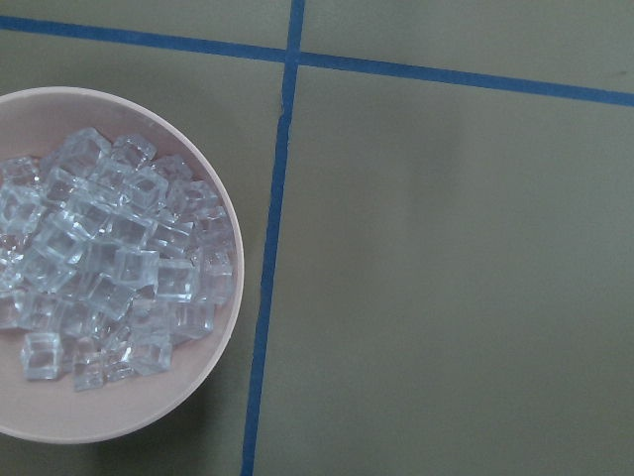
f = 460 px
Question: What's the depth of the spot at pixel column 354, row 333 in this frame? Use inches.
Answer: 14.4 in

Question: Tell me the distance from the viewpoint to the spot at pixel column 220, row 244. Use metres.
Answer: 0.298 m

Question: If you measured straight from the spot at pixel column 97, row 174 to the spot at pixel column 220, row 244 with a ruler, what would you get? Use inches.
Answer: 3.7 in

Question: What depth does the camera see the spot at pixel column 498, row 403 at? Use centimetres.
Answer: 37.4 cm

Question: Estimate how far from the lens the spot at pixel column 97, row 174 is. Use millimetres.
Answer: 299 mm

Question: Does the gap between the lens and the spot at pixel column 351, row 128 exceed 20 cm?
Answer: yes

